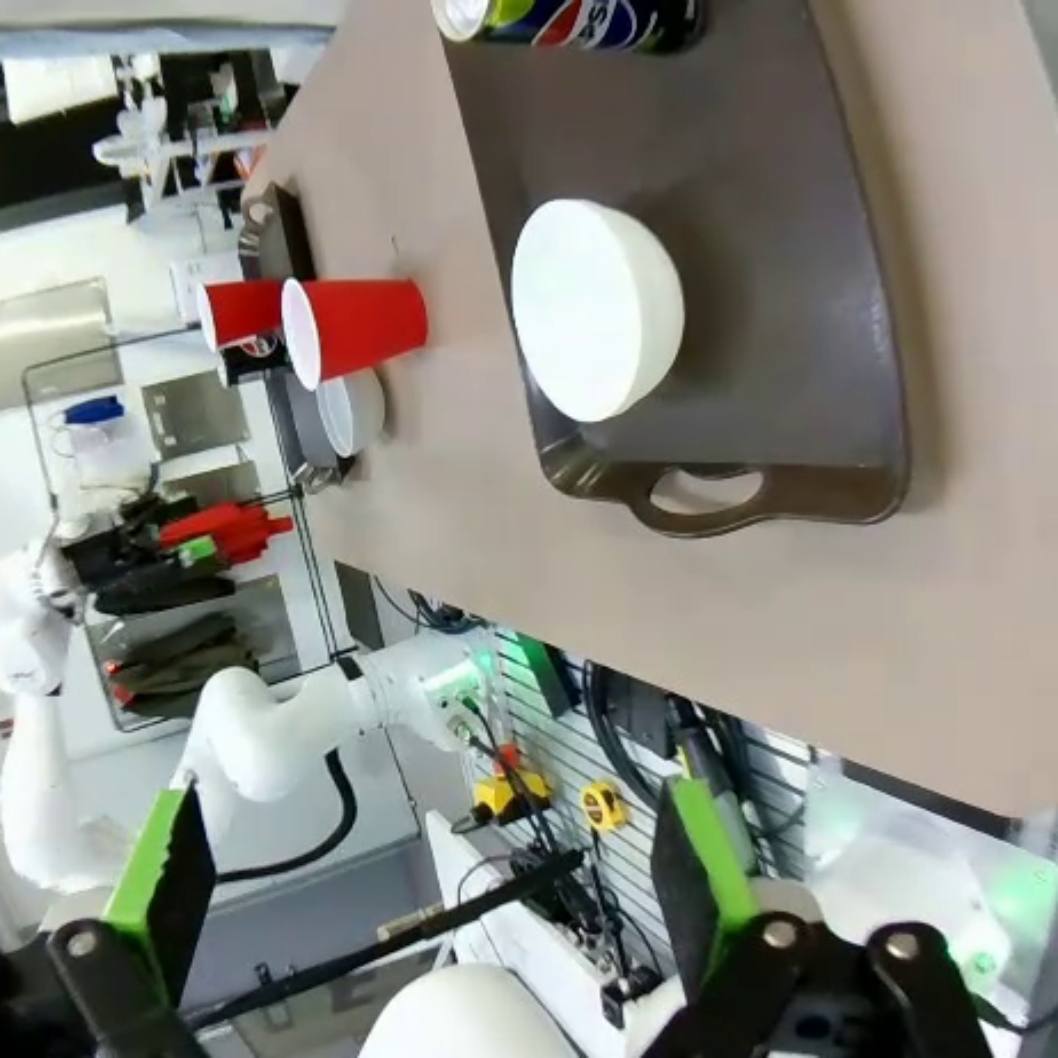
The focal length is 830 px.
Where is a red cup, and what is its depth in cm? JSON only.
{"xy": [344, 326], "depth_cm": 66.2}
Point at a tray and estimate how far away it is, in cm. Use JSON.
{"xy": [720, 143], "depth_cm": 33.3}
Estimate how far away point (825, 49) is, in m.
0.250
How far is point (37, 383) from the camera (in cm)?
425.1
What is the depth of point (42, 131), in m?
3.981
